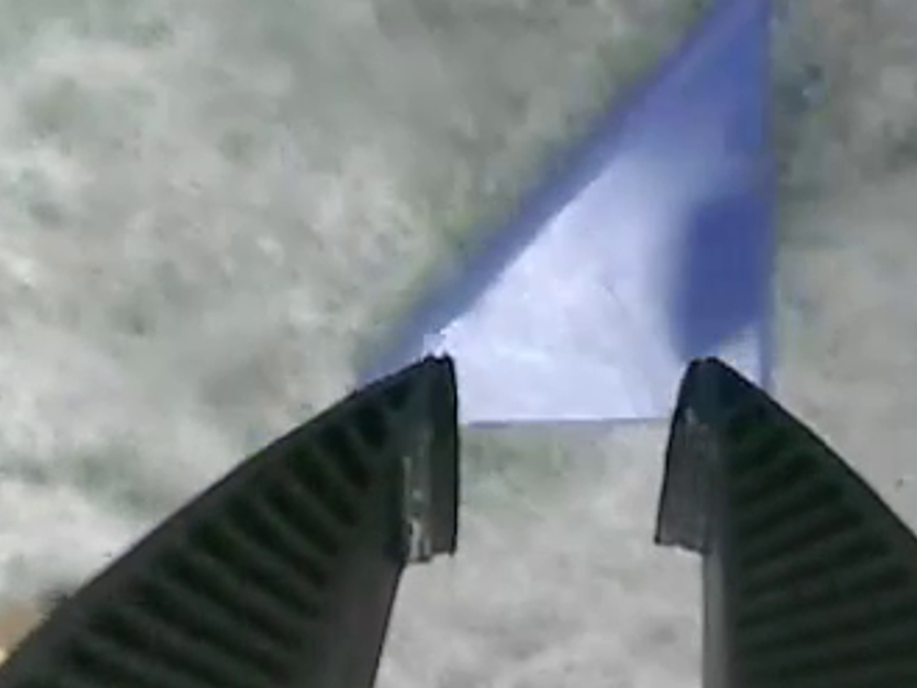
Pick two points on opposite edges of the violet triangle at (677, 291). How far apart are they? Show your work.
True span ≈ 3.3 cm
Edges: (555, 170), (765, 378)
Apparent span = √((765 - 555)² + (378 - 170)²) = 296 px
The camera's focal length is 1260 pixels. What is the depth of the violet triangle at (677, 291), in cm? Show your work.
Depth = focal length · true span / apparent span = 1260 · 3.3 / 296 = 14.0 cm
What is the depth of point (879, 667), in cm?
8.7
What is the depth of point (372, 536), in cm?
10.5
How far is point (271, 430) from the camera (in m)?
0.153
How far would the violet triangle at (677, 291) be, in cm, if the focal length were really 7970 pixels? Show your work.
Depth = focal length · true span / apparent span = 7970 · 3.3 / 296 = 88.9 cm
